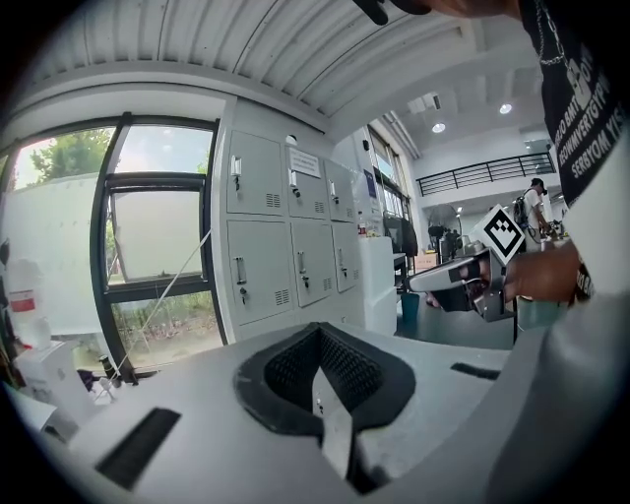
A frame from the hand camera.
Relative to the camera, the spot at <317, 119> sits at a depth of 1.43m.
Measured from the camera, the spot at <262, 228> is 0.62m away.
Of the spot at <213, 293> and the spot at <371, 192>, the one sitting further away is the spot at <371, 192>.
